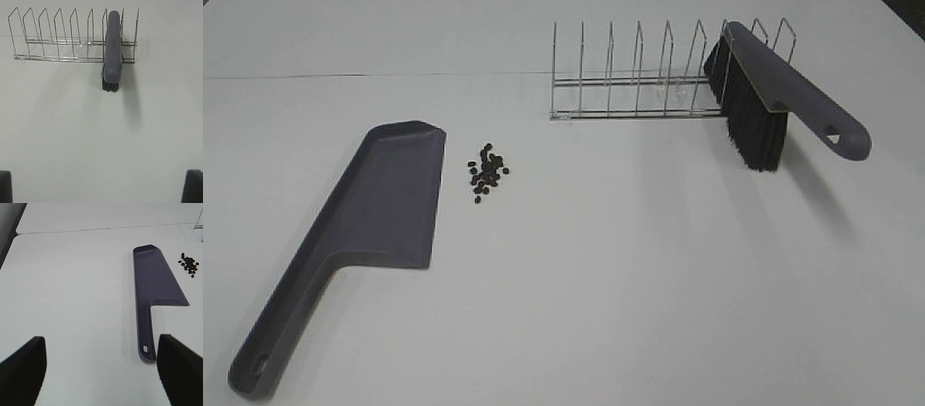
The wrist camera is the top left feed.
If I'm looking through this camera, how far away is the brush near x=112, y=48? That's 50.3 cm.
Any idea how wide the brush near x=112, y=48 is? It measures about 3.1 cm.
